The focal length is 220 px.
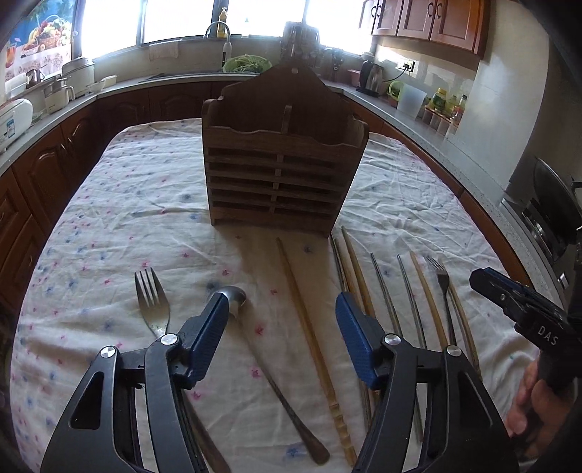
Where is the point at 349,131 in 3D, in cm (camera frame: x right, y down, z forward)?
(7.1, -11.0, 20.4)

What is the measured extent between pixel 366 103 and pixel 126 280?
1.082 metres

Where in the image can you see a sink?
(227, 51)

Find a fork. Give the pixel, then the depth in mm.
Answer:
(151, 302), 174 mm

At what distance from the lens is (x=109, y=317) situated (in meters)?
0.154

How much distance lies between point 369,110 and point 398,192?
691 millimetres

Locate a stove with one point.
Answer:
[538,230]

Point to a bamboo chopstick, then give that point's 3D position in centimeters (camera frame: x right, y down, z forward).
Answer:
[309, 328], at (2.6, 7.8, 18.5)

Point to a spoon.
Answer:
[233,297]

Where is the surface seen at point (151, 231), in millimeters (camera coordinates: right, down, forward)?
(-149, -9, 231)

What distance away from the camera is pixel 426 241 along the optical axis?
0.290m

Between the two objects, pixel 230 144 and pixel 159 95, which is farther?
pixel 159 95

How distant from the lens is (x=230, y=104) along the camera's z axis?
0.202m

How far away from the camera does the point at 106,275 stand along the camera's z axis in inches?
7.14

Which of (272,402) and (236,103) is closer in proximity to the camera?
(272,402)

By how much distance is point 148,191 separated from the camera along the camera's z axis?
0.278 m

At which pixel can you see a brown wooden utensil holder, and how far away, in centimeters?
(280, 160), 19.4 centimeters

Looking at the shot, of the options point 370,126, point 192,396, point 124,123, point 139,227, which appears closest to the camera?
point 192,396

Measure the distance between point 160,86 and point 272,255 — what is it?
119.3 cm

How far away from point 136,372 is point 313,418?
0.137 metres

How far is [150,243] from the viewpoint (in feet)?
0.721

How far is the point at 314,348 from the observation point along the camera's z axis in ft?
0.566

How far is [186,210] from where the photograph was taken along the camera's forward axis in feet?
0.856
